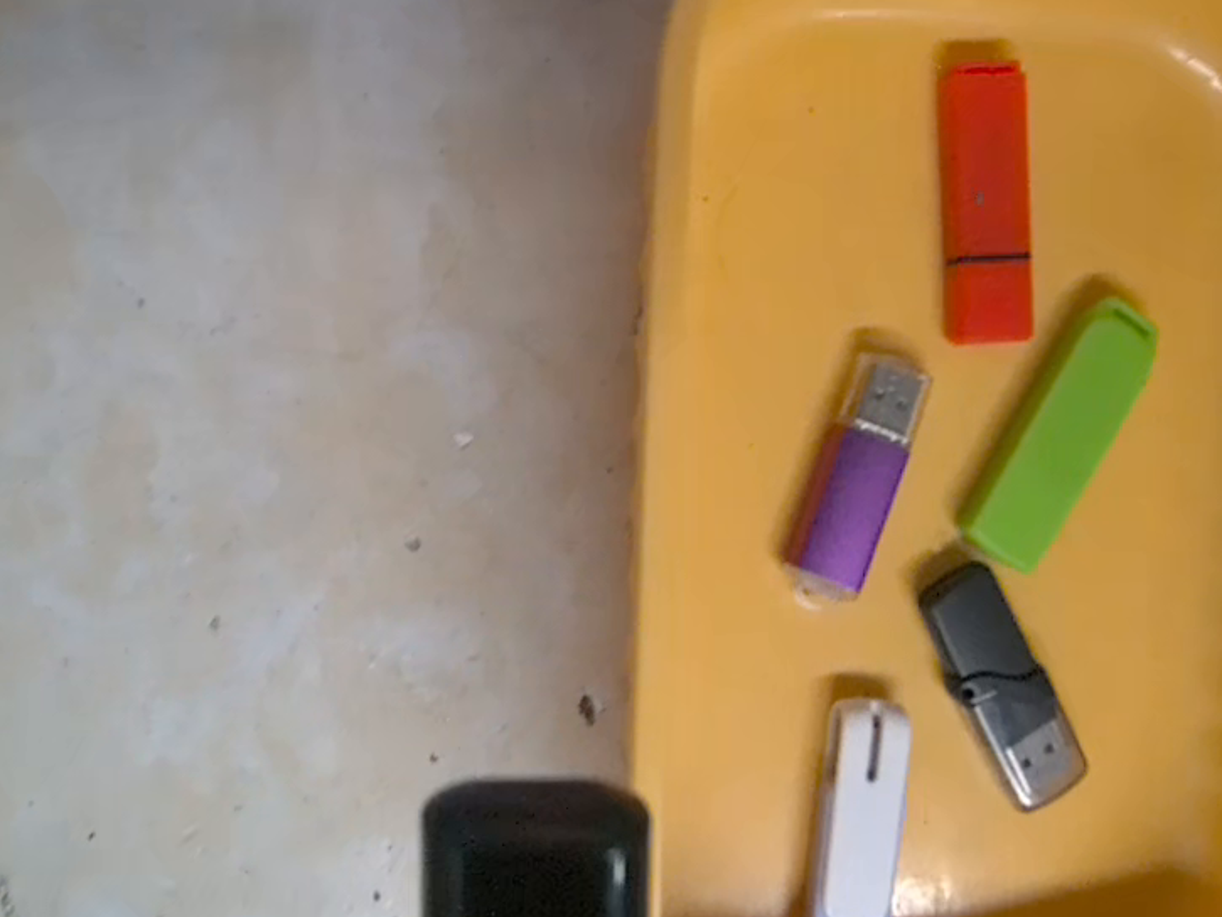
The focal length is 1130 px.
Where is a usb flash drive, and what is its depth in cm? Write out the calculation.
Position in the image: (870, 445)
Edge pixels: (816, 599), (897, 358)
Span in pixels = sqrt((897 - 816)^2 + (599 - 358)^2) = 254 px
Real span ≈ 5.2 cm
Depth = focal length * real span / span in pixels = 1130 * 5.2 / 254 = 23.1 cm
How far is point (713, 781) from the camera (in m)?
0.254
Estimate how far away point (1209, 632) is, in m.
0.264
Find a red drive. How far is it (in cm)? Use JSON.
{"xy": [983, 86], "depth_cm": 24.2}
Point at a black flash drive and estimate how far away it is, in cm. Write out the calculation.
Position in the image: (983, 648)
Edge pixels: (942, 576), (1057, 796)
Span in pixels = sqrt((1057 - 942)^2 + (796 - 576)^2) = 248 px
Real span ≈ 5.6 cm
Depth = focal length * real span / span in pixels = 1130 * 5.6 / 248 = 25.5 cm
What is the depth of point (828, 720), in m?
0.256
